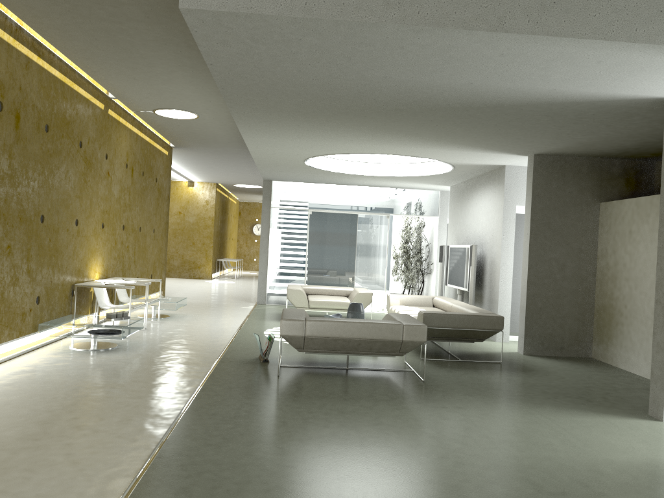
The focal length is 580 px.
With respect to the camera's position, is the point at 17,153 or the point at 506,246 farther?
the point at 506,246

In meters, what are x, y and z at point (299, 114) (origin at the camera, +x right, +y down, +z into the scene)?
(-0.34, -1.43, 6.12)

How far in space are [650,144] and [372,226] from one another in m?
6.56

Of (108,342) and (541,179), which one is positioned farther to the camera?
(541,179)

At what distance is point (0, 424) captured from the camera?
12.7ft

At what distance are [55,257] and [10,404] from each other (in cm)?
280

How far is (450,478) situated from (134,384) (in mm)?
3013

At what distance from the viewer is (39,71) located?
20.0 feet

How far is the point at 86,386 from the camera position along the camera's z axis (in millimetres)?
4948

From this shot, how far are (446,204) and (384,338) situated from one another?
24.7ft

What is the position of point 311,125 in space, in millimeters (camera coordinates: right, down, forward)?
(-236, -1428, 6645)

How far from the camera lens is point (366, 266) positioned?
12.6m

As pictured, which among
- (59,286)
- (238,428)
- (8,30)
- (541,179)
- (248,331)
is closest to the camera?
(238,428)

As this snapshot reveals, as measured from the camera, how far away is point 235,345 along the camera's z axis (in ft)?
23.8

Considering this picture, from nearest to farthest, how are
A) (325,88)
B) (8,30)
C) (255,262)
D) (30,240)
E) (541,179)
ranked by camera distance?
(325,88)
(8,30)
(30,240)
(541,179)
(255,262)

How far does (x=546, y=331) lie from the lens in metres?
7.74

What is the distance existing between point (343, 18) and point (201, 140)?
837 cm

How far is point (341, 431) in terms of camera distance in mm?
4084

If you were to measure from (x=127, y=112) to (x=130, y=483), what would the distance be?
291 inches

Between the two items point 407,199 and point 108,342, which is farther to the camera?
point 407,199

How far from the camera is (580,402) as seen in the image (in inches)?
208

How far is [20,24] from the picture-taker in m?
5.64

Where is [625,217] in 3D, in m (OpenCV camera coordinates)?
(3.65, -0.39, 7.16)
